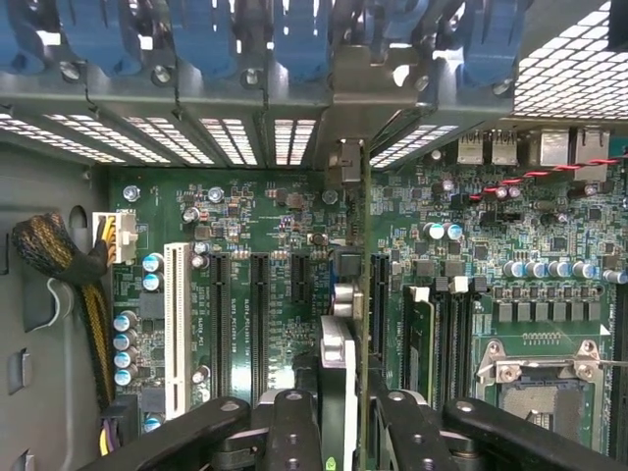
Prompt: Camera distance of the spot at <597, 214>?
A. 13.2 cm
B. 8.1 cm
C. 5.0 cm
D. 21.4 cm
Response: D.

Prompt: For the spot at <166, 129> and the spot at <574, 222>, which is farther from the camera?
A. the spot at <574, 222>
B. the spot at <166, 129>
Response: A.

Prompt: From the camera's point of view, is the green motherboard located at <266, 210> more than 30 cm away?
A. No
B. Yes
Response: A.

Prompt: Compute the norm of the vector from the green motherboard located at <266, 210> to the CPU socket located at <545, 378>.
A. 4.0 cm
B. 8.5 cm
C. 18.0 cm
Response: C.

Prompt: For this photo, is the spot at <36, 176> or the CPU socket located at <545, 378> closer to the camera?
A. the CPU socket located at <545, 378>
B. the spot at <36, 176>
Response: B.

